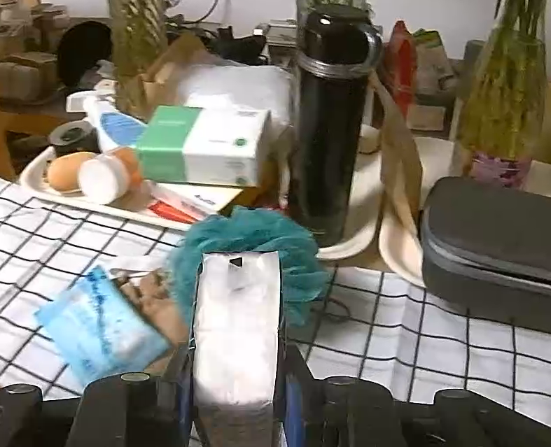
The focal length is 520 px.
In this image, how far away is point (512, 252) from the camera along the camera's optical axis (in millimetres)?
425

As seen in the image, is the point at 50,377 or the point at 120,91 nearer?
the point at 50,377

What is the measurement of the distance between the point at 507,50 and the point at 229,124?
1.070 feet

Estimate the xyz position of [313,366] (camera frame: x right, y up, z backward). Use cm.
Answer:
(3.2, -11.8, -42.2)

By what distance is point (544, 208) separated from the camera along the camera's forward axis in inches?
19.13

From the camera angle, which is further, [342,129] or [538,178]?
[538,178]

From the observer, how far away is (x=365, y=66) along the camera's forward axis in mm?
426

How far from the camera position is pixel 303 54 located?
439mm

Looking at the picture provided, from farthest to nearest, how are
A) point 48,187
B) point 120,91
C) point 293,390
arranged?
1. point 120,91
2. point 48,187
3. point 293,390

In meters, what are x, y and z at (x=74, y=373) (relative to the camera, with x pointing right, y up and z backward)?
(-0.164, -0.124, -0.397)

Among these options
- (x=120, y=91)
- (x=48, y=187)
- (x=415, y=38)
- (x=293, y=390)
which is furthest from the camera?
(x=415, y=38)

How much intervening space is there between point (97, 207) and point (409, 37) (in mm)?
599

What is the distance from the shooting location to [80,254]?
20.27 inches

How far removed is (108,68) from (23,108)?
0.229 m

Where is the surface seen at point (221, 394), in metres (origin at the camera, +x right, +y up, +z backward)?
(-0.011, -0.037, -0.109)

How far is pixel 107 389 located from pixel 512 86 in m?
0.579

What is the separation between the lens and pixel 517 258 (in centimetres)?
41.8

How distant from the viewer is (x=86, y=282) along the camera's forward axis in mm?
455

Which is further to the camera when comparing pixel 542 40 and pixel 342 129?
pixel 542 40

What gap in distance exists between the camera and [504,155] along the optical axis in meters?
0.576

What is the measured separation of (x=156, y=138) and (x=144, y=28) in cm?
19.1

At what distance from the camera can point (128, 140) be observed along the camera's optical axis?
615 mm

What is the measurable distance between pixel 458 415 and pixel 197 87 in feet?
2.035
